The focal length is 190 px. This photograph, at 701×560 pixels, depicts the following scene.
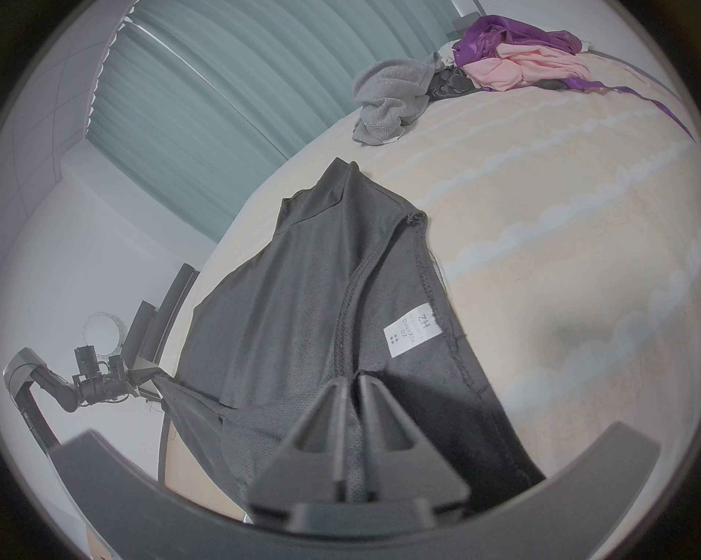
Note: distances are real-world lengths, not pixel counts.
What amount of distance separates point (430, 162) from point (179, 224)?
2.899 meters

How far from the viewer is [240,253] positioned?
1.411ft

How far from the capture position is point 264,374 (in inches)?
5.84

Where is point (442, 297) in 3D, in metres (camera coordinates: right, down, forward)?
(0.050, 0.009, 0.098)

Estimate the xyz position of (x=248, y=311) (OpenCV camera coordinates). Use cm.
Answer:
(-12.5, 3.9, 21.5)

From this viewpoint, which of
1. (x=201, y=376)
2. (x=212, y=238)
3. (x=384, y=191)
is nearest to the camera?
(x=384, y=191)

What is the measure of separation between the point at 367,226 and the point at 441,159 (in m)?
0.108

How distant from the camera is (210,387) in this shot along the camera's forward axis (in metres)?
0.183

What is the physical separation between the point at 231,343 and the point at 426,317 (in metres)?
0.234

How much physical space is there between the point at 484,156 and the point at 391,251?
0.129 m

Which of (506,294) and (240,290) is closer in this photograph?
(506,294)

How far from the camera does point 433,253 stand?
11.9cm

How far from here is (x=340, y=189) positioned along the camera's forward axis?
9.29 inches

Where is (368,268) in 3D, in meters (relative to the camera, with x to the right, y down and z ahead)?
(0.013, -0.009, 0.142)

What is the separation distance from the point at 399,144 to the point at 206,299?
55.0 centimetres

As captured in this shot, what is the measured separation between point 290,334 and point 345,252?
85mm

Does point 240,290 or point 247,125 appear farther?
point 247,125

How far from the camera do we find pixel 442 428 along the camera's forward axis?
0.063 m

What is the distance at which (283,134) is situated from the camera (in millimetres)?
1224

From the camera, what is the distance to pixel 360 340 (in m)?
0.116

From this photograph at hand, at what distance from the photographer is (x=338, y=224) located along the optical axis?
198 millimetres

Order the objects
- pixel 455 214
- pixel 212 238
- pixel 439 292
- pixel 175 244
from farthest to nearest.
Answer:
pixel 212 238 → pixel 175 244 → pixel 455 214 → pixel 439 292

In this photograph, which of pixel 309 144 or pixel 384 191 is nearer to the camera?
pixel 384 191
